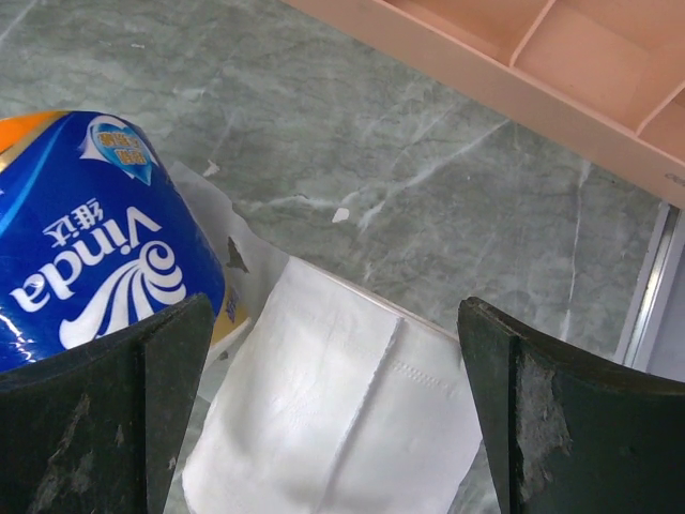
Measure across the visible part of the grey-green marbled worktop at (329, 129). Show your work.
Real size ~ 12.9 cm
Edges: (274, 245), (369, 47)
Size in the image = sqrt((369 - 274)**2 + (245 - 47)**2) = 220 px
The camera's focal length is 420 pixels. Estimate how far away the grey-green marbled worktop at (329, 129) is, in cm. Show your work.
Distance from the camera = focal length * real size / size in the image = 420 * 12.9 / 220 = 24.6 cm
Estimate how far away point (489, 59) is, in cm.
21.4
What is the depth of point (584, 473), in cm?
7.4
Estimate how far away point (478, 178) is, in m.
0.256
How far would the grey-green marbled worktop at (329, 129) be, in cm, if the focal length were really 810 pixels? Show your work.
Distance from the camera = focal length * real size / size in the image = 810 * 12.9 / 220 = 47.5 cm
